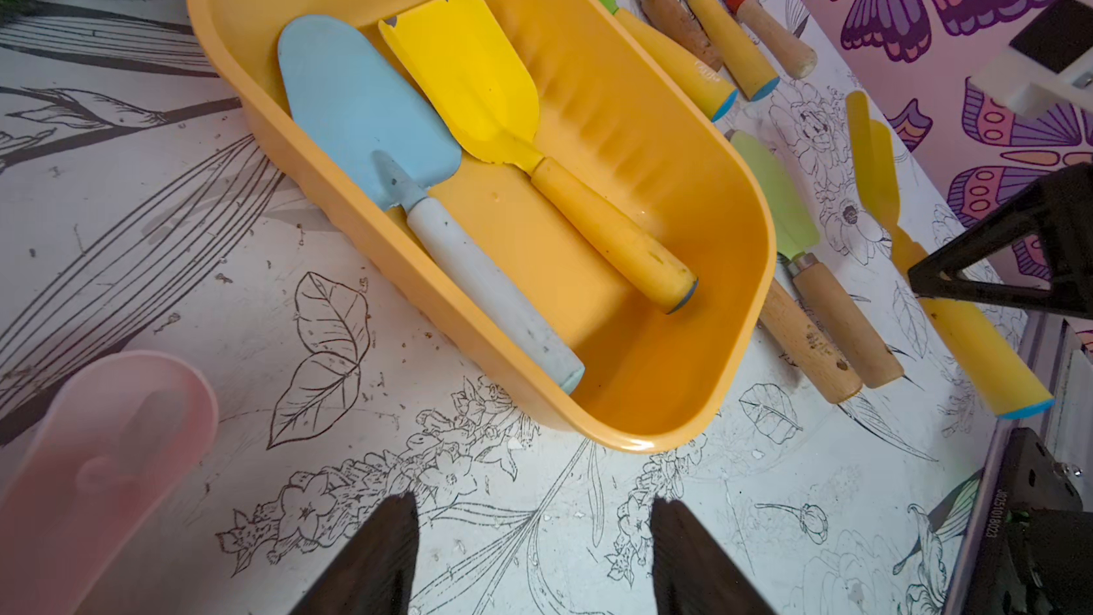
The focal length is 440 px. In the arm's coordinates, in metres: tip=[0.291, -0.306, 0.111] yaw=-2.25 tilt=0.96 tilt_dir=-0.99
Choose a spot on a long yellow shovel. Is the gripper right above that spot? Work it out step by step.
Long yellow shovel: at (970, 343)
Spot straight below the gripper: (440, 507)
Error right in the image ≈ 0.277 m
Error up in the image ≈ 0.074 m
Image right, in the arm's axes = (cos(yaw), sin(yaw)) = (cos(-2.25), sin(-2.25)) = (-0.628, -0.778)
Image up, in the arm's axes = (-sin(yaw), cos(yaw)) = (0.778, -0.628)
Move = error right × image right + error up × image up = 0.277 × (-0.628, -0.778) + 0.074 × (0.778, -0.628) = (-0.116, -0.262) m
Target = tip + move = (0.291, -0.306) + (-0.116, -0.262) = (0.175, -0.568) m
Length of the move = √((-0.116)² + (-0.262)²) = 0.287 m
Lined up (within 0.02 m)? 0.287 ≥ 0.02, so no
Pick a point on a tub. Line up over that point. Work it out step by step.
Tub: at (745, 255)
Spot straight below the gripper: (440, 507)
Error right in the image ≈ 0.131 m
Error up in the image ≈ 0.104 m
Image right, in the arm's axes = (cos(yaw), sin(yaw)) = (cos(-2.25), sin(-2.25)) = (-0.628, -0.778)
Image up, in the arm's axes = (-sin(yaw), cos(yaw)) = (0.778, -0.628)
Move = error right × image right + error up × image up = 0.131 × (-0.628, -0.778) + 0.104 × (0.778, -0.628) = (-0.001, -0.167) m
Target = tip + move = (0.291, -0.306) + (-0.001, -0.167) = (0.290, -0.473) m
Length of the move = √((-0.001)² + (-0.167)²) = 0.167 m
Already lined up (within 0.02 m)? 0.167 ≥ 0.02, so no
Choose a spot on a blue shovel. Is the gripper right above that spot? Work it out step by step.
Blue shovel: at (366, 112)
Spot straight below the gripper: (440, 507)
Error right in the image ≈ -0.052 m
Error up in the image ≈ 0.149 m
Image right, in the arm's axes = (cos(yaw), sin(yaw)) = (cos(-2.25), sin(-2.25)) = (-0.628, -0.778)
Image up, in the arm's axes = (-sin(yaw), cos(yaw)) = (0.778, -0.628)
Move = error right × image right + error up × image up = -0.052 × (-0.628, -0.778) + 0.149 × (0.778, -0.628) = (0.149, -0.053) m
Target = tip + move = (0.291, -0.306) + (0.149, -0.053) = (0.440, -0.359) m
Length of the move = √(0.149² + (-0.053)²) = 0.158 m
Lined up (within 0.02 m)? 0.158 ≥ 0.02, so no
